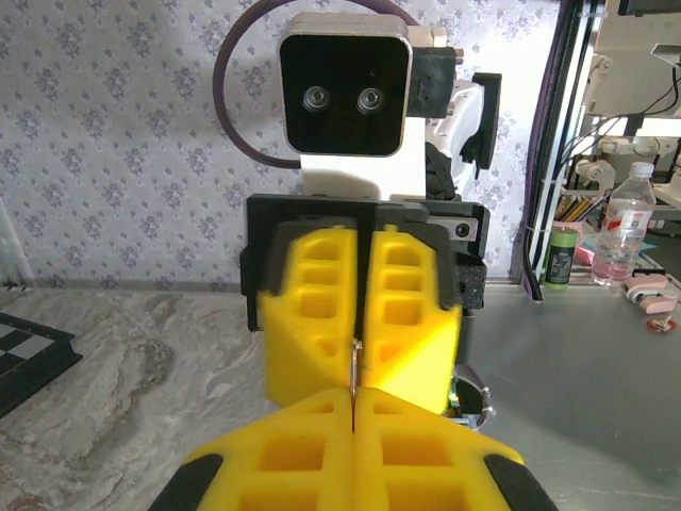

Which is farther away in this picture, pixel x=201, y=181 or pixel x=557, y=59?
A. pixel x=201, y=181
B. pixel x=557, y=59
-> A
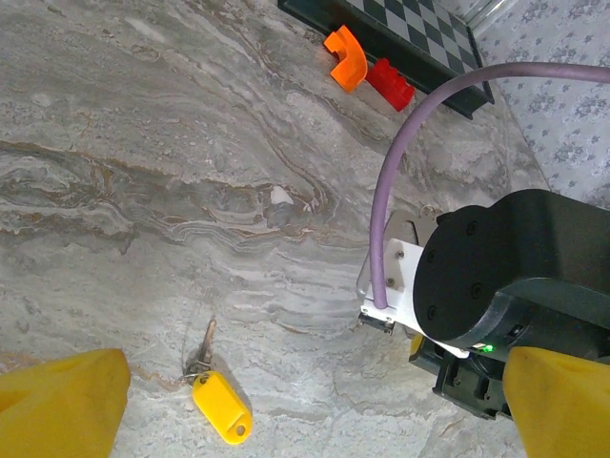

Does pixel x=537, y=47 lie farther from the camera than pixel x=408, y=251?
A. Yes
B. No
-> A
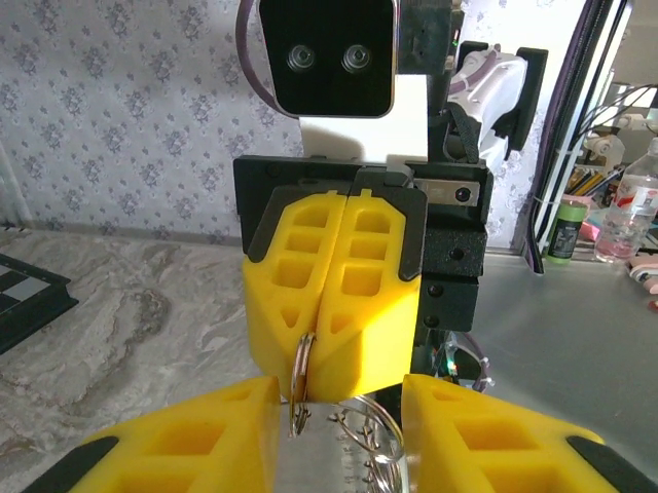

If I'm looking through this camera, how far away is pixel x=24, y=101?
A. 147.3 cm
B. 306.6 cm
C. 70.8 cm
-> C
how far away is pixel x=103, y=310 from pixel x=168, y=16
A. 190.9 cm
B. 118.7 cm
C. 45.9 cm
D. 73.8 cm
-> C
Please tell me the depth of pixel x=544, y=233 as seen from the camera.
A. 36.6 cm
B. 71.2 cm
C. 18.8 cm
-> B
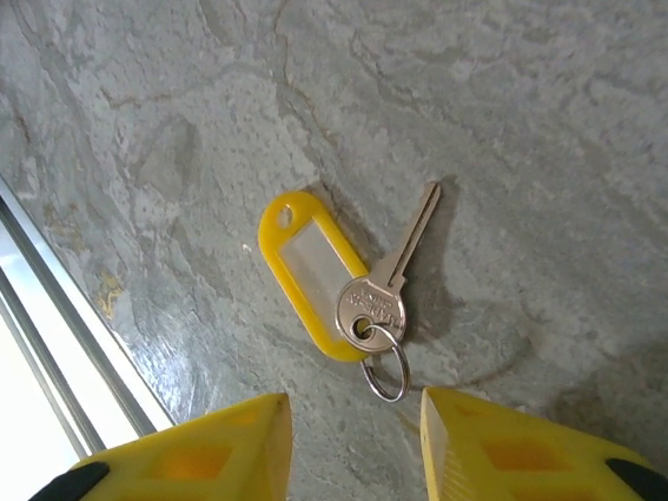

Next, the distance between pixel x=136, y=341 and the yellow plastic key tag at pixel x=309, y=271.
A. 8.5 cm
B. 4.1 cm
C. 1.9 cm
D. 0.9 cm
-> A
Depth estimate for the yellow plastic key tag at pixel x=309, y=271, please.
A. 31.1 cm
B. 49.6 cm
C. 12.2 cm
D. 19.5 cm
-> C
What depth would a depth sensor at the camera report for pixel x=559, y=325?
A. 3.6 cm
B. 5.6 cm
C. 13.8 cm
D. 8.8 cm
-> D
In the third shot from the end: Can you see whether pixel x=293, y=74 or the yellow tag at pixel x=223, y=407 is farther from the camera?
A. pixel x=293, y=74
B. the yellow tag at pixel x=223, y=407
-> A
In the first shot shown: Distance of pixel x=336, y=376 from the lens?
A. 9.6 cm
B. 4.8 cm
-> A
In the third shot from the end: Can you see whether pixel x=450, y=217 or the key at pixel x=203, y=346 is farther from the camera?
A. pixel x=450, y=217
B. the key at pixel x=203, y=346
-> B
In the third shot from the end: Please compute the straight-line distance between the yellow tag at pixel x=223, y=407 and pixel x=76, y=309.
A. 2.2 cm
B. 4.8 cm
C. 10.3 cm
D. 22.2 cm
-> C
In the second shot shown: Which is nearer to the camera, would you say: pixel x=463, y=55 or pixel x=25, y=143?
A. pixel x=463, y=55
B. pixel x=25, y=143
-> B
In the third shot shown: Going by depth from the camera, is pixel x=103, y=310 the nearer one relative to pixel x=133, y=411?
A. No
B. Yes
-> A
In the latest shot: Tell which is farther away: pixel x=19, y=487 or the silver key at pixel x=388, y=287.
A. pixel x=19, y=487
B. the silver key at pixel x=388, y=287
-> A
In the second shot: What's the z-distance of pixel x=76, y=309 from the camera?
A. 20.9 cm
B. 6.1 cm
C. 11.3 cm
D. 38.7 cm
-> A
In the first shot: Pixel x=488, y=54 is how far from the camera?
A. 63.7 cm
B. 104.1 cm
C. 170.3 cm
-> A
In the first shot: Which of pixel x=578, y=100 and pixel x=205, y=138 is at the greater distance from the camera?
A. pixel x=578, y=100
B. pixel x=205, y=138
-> B
